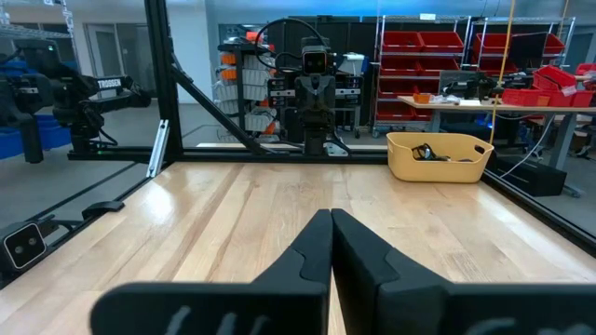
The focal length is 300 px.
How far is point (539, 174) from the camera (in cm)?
249.2
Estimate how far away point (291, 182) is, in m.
0.630
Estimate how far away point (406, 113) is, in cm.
437.6
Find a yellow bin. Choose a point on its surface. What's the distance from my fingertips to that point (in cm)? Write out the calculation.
Where the fingertips would meet: at (328, 219), depth ≈ 10.9 cm
Yellow bin: at (458, 145), depth ≈ 69.8 cm
Forward = object depth − fingertip depth = 69.8 − 10.9 = 58.9 cm
Right of the fingertips ≈ 36.2 cm
Down from the fingertips ≈ -7.2 cm
Total distance = √(forward² + right² + down²) = √(58.9² + 36.2² + (-7.2)²) = 69.5 cm
